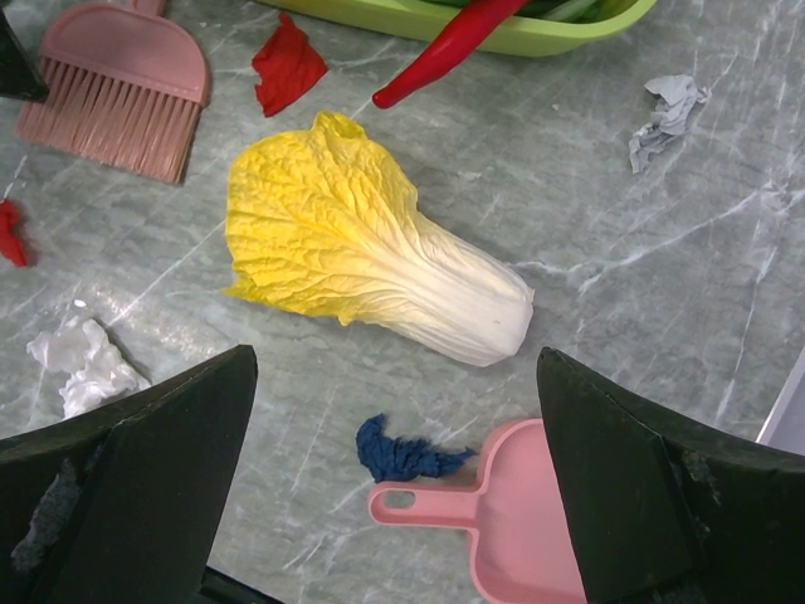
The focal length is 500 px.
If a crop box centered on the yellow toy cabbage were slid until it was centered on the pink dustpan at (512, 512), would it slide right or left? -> right
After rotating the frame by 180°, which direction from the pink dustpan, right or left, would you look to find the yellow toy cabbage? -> right
